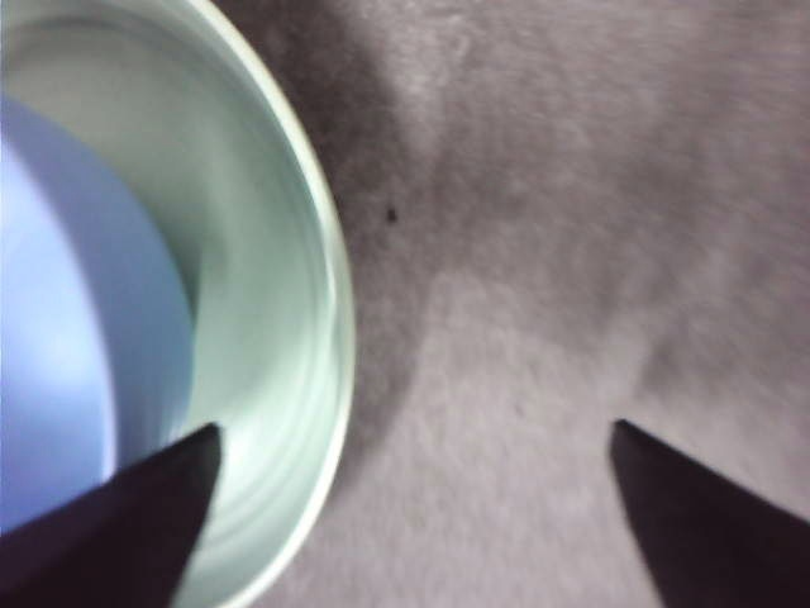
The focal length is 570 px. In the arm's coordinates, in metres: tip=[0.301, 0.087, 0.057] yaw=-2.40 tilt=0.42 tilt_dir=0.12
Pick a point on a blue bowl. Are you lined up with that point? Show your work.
Blue bowl: pixel (96, 322)
Going straight down, the gripper lands at: (455, 401)
Error right in the image: about -0.048 m
Error up in the image: about 0.028 m
Image right, in the arm's axes = (cos(yaw), sin(yaw)) = (cos(-2.40), sin(-2.40)) = (-0.737, -0.675)
Image up, in the arm's axes = (-sin(yaw), cos(yaw)) = (0.675, -0.737)
Move = error right * image right + error up * image up = -0.048 * (-0.737, -0.675) + 0.028 * (0.675, -0.737) = (0.054, 0.012) m
New position = tip + move = (0.301, 0.087) + (0.054, 0.012) = (0.355, 0.099) m
Length of the move = sqrt(0.054^2 + 0.012^2) = 0.055 m
Lined up (within 0.02 m)? 0.055 >= 0.02, so no
